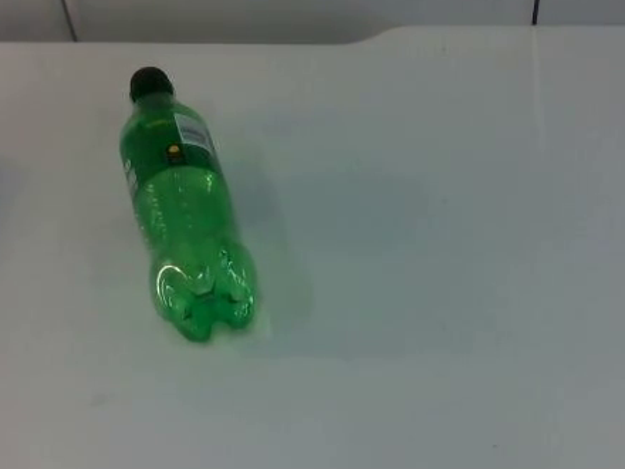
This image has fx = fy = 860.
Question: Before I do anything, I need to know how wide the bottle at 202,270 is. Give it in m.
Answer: 0.056 m, roughly.

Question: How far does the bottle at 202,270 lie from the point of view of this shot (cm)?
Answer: Somewhere near 48.2 cm.

